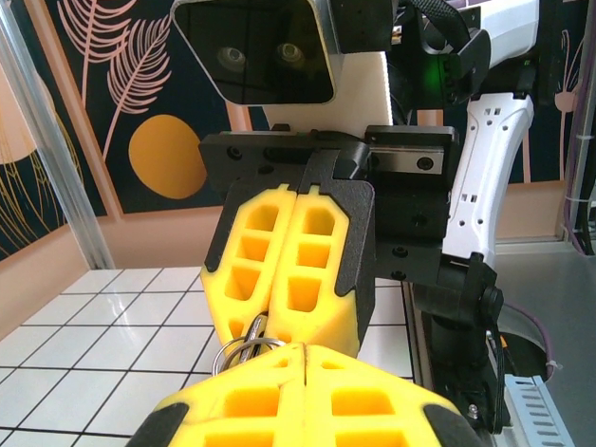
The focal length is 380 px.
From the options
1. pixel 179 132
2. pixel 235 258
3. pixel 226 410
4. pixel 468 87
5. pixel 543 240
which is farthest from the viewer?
pixel 179 132

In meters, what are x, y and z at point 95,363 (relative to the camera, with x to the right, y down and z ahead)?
(-0.310, 0.213, 0.566)

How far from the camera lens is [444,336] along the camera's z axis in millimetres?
429

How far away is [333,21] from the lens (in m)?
0.106

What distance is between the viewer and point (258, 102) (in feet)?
0.419

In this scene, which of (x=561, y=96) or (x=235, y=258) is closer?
(x=235, y=258)

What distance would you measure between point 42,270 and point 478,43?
880mm

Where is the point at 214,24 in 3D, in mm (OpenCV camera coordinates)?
(-23, -54, 102)

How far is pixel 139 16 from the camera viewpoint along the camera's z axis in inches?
26.96

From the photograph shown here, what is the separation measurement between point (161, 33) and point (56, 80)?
26.0 cm

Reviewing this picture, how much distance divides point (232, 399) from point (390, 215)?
0.104 metres

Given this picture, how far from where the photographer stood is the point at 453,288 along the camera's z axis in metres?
0.390

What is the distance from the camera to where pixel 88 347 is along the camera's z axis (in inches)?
23.74

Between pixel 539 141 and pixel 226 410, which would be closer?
pixel 226 410

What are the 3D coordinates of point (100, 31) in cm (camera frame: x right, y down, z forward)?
(-37.6, -36.4, 70.8)

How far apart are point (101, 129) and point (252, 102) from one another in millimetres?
791

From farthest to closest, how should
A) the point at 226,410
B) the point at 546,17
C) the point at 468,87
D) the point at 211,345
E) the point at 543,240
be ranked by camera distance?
1. the point at 543,240
2. the point at 211,345
3. the point at 546,17
4. the point at 468,87
5. the point at 226,410

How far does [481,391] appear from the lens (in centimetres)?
40.9

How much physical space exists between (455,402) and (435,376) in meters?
0.041

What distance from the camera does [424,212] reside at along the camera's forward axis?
0.487 feet

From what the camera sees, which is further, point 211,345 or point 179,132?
point 179,132

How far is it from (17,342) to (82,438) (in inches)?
12.25

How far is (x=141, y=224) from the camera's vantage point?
0.870 m
